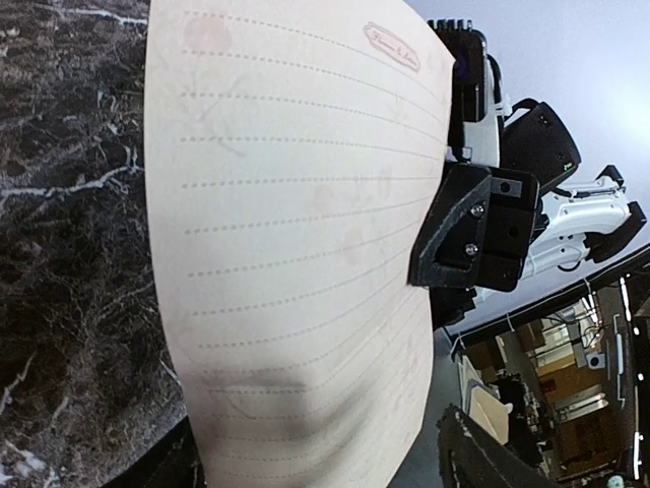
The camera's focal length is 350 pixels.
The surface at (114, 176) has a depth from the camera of 10.6 inches.
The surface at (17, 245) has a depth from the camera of 7.0 inches.
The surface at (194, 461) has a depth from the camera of 3.2 inches.
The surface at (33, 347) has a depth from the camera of 6.4 inches.
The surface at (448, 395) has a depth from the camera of 25.1 inches.
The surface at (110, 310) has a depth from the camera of 8.7 inches.
